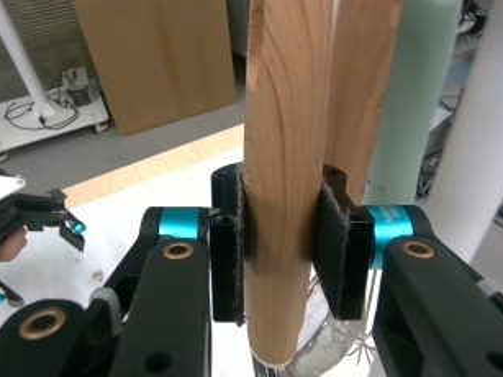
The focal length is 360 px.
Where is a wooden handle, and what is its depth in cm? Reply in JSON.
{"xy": [290, 12], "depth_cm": 7.2}
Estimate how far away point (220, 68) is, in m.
2.050
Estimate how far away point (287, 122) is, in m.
0.080
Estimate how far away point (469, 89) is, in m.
0.093
